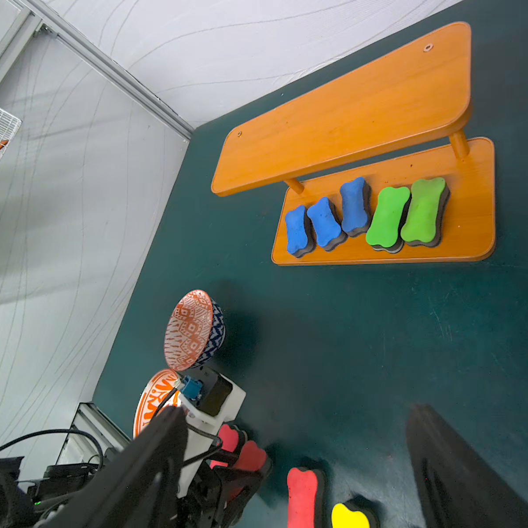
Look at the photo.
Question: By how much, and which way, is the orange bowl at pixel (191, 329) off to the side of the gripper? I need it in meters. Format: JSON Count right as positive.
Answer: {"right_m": -0.157}

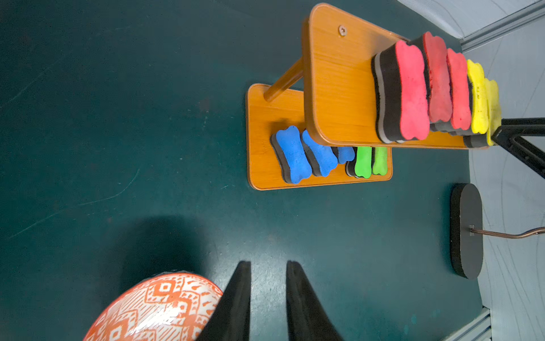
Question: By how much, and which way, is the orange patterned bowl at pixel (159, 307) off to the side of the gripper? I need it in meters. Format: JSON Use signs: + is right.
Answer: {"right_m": -0.113}

